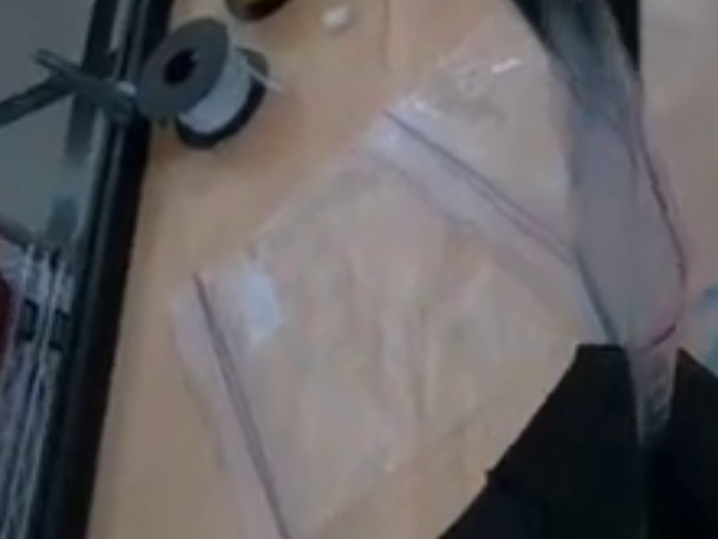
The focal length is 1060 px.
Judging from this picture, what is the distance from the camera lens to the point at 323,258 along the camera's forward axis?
0.533 metres

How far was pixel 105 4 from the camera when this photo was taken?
88.75 inches

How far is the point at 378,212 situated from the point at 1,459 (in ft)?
3.333

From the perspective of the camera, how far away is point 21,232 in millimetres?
1522

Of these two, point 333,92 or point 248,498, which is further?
point 333,92

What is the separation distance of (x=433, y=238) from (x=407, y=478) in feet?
0.369

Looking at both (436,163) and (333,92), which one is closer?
(436,163)

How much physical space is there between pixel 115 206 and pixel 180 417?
0.478 feet

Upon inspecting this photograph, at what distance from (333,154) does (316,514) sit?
0.189 m

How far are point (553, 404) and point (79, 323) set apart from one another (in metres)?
0.537

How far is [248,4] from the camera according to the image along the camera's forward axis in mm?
641

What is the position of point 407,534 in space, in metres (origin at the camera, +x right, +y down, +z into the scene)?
(0.022, 0.108, 0.439)

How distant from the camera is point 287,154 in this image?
1.913 ft

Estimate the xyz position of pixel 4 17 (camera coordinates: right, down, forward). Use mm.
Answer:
(-771, -565, 2483)

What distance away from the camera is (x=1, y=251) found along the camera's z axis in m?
1.497

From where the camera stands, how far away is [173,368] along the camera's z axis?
1.851 ft

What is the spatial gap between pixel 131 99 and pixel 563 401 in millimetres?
581

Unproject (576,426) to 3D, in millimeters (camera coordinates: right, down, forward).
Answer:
(17, 13, 83)

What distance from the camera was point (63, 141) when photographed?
2.126 metres

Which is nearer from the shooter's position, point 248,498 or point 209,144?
point 248,498

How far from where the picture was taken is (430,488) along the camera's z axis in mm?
441
